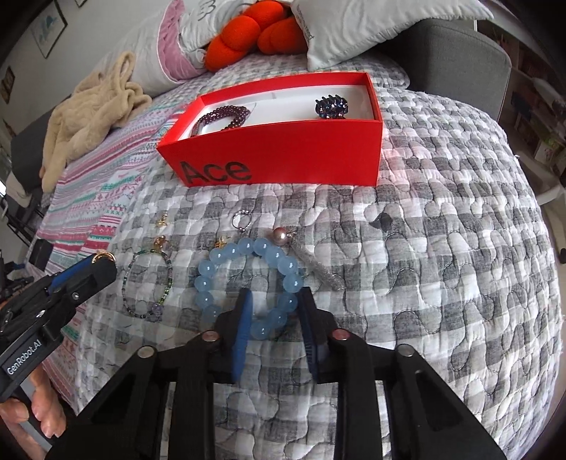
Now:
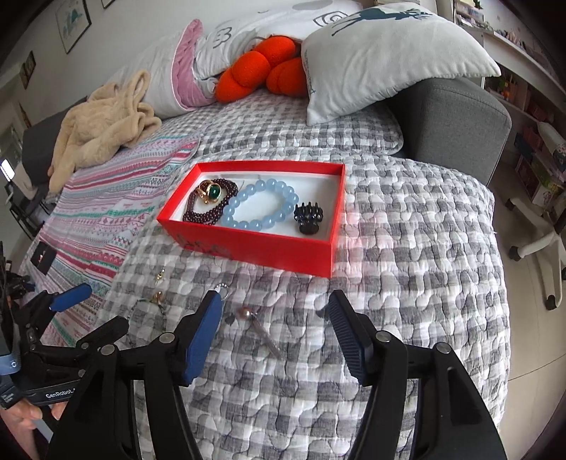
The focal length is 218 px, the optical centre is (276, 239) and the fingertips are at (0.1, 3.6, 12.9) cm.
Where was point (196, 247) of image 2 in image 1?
[205, 177]
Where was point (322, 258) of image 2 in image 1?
[368, 152]
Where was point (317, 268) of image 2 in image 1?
[361, 170]
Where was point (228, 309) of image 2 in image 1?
[255, 237]
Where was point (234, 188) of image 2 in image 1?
[245, 110]
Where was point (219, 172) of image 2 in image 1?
[226, 100]
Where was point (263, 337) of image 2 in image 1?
[308, 263]
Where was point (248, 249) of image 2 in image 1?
[272, 161]
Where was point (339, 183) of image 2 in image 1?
[366, 90]
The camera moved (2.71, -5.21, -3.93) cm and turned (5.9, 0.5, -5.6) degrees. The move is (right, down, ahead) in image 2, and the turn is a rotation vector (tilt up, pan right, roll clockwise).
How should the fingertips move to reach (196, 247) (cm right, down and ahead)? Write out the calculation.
Match in image 1: (205, 177)
Lens distortion: too large to triangulate
Depth by eye ≈ 23.2 cm
Right of the camera ≈ -9.0 cm
Down from the camera ≈ 0.9 cm
From the fingertips = (right, down, depth) - fingertips = (-9.0, 0.9, 23.2) - (0.1, 3.6, 12.9) = (-9.1, -2.7, 10.3) cm
Would closing now pinch that exact spot? no
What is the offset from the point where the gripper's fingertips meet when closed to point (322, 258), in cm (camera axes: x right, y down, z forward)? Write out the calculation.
Match in image 1: (368, 152)
Lens distortion: too large to triangulate
Depth by eye ≈ 16.6 cm
Right of the camera = (x - centre x) × depth / focal length = (322 - 276) × 16.6 / 218 = 3.5 cm
Down from the camera = (y - centre y) × depth / focal length = (258 - 239) × 16.6 / 218 = 1.4 cm
From the fingertips = (right, down, depth) - fingertips = (3.5, 1.4, 16.6) - (0.1, 3.6, 12.9) = (3.4, -2.2, 3.7) cm
Would closing now pinch that exact spot? no
